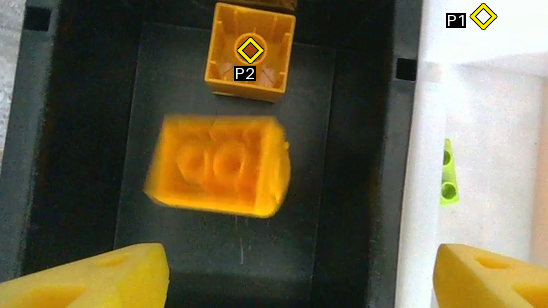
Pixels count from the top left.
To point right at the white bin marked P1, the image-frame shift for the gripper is up.
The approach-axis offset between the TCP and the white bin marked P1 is three inches.
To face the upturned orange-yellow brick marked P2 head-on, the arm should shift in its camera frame up.
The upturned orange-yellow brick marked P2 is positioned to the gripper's left.
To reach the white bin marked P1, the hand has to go right.
